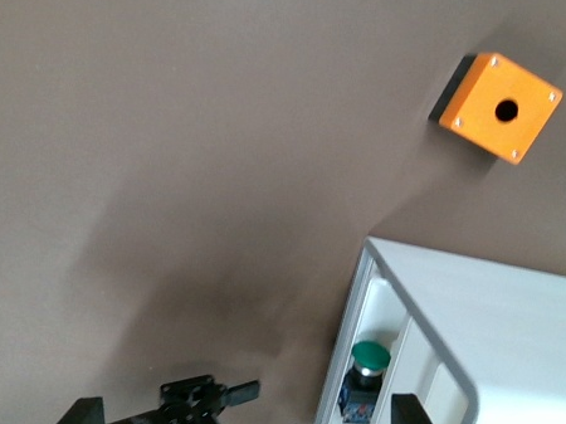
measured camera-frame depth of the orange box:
43 cm
